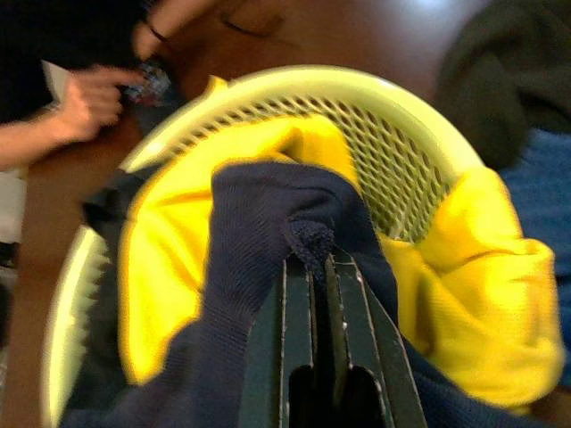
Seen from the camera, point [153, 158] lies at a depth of 28 cm.
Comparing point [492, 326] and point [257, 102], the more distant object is point [257, 102].
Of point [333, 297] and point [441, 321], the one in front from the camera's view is point [333, 297].
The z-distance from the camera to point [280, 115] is 26 cm.
